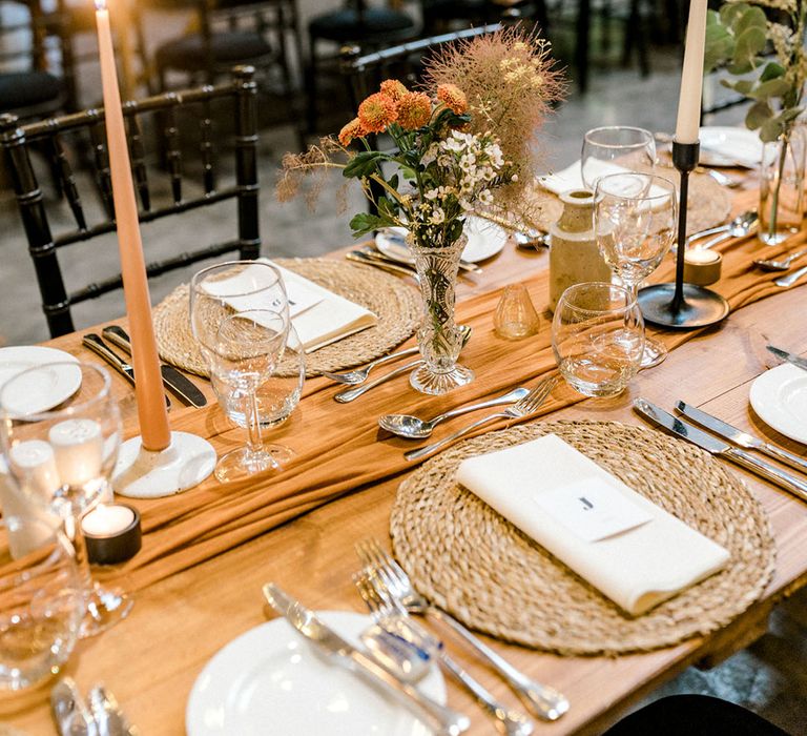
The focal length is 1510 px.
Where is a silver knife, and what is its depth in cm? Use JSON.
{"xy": [365, 665], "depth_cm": 112.0}
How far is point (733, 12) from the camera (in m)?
1.77
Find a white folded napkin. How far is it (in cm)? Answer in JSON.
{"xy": [594, 523], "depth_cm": 122.8}
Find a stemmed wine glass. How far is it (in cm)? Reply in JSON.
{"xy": [243, 349], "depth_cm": 133.4}
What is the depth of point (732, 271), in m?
1.70
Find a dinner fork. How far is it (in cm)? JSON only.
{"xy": [419, 605], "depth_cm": 117.9}
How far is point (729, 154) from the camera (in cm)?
203.6
